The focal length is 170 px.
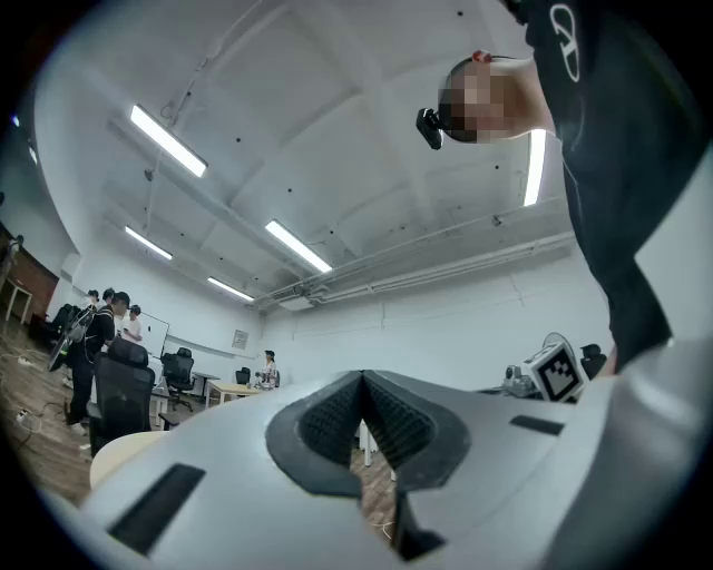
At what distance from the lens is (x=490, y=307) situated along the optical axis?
252.4 centimetres

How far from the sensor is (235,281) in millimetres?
3979

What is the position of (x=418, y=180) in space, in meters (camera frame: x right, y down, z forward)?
(0.970, -1.680, 2.370)

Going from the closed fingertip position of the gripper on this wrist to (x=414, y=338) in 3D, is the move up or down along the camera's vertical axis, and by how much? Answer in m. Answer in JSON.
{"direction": "down", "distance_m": 0.967}

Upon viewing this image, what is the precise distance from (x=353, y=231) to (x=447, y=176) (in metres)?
1.970

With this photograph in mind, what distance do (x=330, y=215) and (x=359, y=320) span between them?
2.299m

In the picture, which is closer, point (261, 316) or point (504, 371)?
point (504, 371)

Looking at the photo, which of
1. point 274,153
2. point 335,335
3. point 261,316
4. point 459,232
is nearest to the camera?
point 274,153

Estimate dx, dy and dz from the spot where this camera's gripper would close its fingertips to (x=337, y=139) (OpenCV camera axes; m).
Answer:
(-0.294, -2.032, 1.745)

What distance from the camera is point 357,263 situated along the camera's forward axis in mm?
3891

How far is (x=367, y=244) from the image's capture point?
3.656m

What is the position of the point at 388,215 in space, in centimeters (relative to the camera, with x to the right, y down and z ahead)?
(56.5, -130.6, 298.8)

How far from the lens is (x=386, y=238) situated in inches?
137.44

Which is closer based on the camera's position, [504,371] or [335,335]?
[504,371]

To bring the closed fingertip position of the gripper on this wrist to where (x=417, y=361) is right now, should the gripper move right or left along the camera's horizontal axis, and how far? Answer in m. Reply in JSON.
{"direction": "right", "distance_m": 1.062}

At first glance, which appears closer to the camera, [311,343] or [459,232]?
[459,232]

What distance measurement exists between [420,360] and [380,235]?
256.3 centimetres

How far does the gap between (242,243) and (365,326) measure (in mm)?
3350

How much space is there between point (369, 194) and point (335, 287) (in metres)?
2.420

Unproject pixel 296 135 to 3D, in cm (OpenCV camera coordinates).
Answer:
(-82.6, -202.7, 174.7)

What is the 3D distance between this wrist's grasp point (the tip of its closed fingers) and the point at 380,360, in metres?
3.358

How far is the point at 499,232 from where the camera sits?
2.718 metres

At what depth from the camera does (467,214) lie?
2816mm

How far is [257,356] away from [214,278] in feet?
9.995

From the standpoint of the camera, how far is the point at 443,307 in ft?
9.743

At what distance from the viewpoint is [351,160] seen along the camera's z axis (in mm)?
2131

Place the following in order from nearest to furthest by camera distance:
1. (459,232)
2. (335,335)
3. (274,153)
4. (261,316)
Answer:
(274,153) < (459,232) < (335,335) < (261,316)
